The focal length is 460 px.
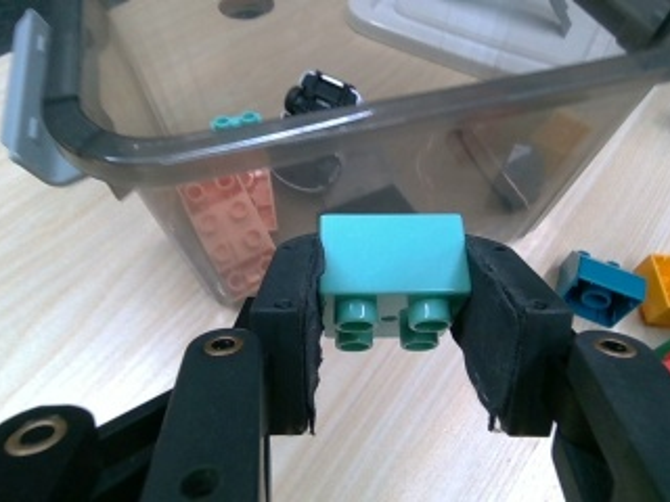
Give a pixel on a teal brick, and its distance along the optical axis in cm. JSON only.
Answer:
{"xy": [390, 270], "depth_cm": 9.7}

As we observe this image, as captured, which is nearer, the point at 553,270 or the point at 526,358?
the point at 526,358

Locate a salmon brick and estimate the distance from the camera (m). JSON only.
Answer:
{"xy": [227, 216], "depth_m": 0.164}

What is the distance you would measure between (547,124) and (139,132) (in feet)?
0.562

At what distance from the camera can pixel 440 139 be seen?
0.157 meters

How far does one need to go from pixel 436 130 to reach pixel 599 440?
101mm

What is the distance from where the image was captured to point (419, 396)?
21.3 centimetres

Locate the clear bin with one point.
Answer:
(225, 126)

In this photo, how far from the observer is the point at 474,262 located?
9.3cm

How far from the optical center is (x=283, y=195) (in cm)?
16.1

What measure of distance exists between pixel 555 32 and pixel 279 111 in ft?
0.599

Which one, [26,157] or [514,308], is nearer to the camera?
[514,308]

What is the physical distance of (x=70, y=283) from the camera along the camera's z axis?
0.248 meters

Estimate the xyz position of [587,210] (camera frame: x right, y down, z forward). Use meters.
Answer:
(0.159, -0.026, 0.279)

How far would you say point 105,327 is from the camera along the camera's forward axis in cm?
23.3

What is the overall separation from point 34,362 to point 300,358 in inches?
8.07

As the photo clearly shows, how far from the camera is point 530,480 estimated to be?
0.193 m

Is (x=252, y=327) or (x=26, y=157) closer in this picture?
(x=252, y=327)

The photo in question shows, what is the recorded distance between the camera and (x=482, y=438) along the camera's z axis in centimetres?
20.2

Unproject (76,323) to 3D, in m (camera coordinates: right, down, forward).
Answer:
(-0.131, 0.037, 0.235)
